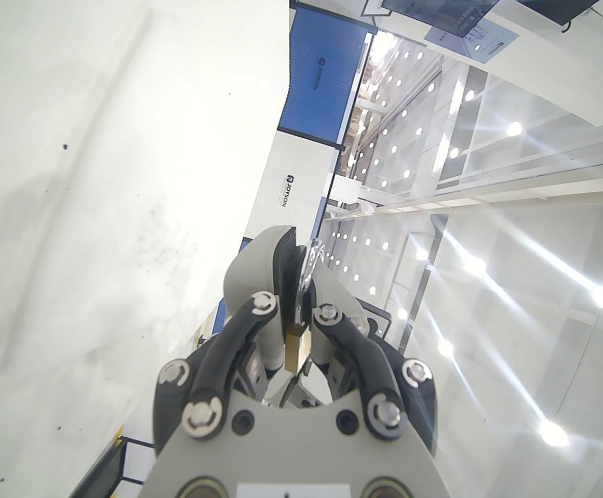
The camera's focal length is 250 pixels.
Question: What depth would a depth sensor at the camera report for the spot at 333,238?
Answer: about 8.08 meters

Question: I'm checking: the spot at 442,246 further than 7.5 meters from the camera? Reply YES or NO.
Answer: NO

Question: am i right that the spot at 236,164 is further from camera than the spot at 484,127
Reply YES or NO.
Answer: NO

